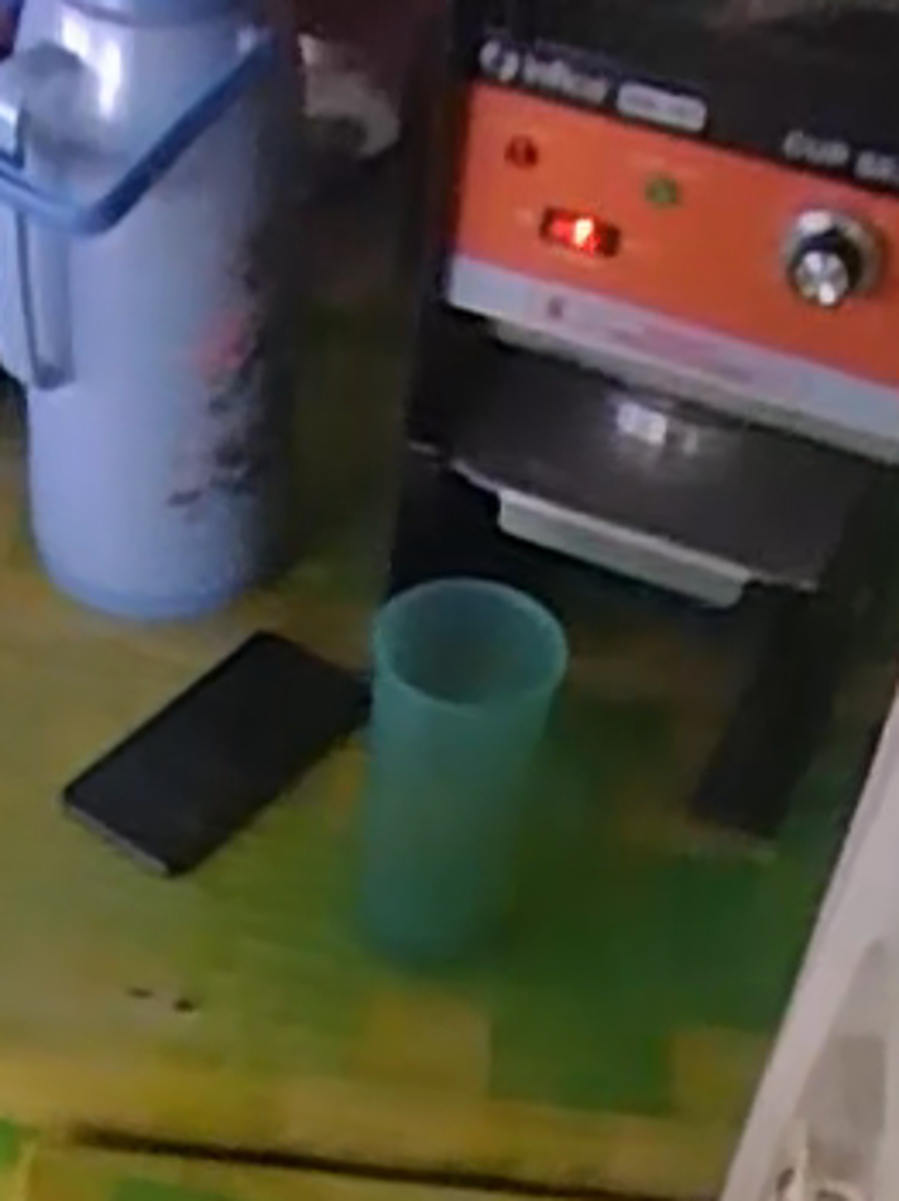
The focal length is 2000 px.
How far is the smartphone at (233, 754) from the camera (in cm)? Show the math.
Edges: (107, 843), (335, 662)
True size parallel to the image plane: about 13.8 cm
Size in the image = sqrt((335 - 107)^2 + (843 - 662)^2) = 291 px
Depth = focal length * true size / size in the image = 2000 * 13.8 / 291 = 94.8 cm
